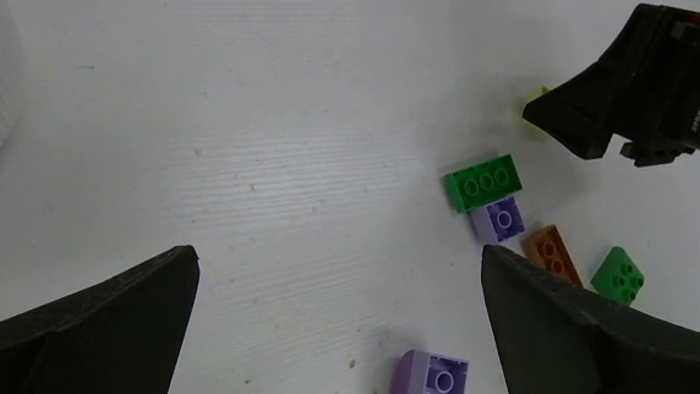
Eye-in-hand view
* **nearer the camera, the orange brick @ (545, 249) or the purple brick @ (437, 386):** The purple brick.
* **the green brick @ (477, 185) width, estimated:** 1.2in.
* **the green brick @ (477, 185) observed depth:** 14.9in.
* **the orange brick @ (545, 249) to the green brick @ (477, 185) straight line:** 3.3in.
